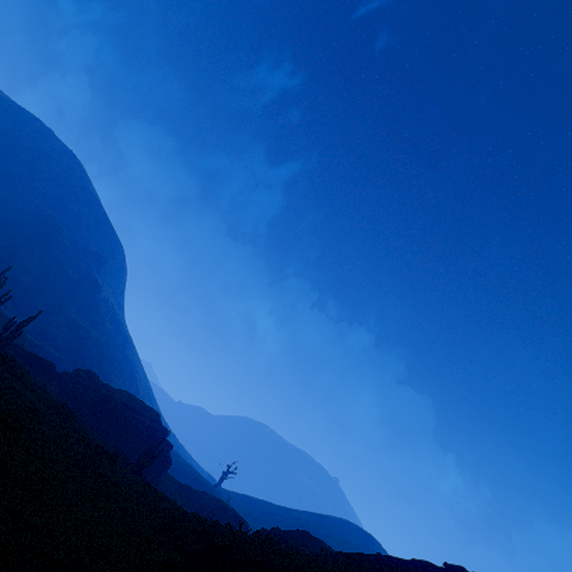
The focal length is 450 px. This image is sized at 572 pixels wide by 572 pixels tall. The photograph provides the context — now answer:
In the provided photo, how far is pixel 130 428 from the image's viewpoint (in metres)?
45.0

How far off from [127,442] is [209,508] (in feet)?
44.2

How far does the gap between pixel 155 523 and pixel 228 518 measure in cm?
4169

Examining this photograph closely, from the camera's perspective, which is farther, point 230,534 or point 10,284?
point 10,284

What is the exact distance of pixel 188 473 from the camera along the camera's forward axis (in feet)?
269

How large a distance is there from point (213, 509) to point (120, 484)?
40.0 metres

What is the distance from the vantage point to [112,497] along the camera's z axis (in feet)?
42.0

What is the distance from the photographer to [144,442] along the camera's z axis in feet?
153

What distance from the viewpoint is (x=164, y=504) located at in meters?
16.4

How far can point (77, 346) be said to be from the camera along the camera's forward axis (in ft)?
255

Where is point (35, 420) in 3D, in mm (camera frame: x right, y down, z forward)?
(-7592, 3957, 13926)

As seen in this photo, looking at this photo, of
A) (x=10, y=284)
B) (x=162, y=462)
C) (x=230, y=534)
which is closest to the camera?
(x=230, y=534)

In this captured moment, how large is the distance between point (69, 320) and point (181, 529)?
74.5 m

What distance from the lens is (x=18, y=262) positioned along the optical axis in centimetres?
7840

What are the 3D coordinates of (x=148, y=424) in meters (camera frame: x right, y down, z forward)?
(-13.94, 13.62, 46.72)

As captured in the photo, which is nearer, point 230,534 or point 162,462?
point 230,534

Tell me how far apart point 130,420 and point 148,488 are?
95.9 ft

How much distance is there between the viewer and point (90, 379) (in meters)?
49.7

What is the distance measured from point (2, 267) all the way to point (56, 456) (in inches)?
3000

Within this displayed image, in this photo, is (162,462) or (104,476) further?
(162,462)

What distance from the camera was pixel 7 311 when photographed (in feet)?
228

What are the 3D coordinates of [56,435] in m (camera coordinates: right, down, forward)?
(-7.32, 4.64, 14.71)

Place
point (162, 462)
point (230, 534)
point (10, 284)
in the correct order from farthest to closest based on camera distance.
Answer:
point (10, 284)
point (162, 462)
point (230, 534)
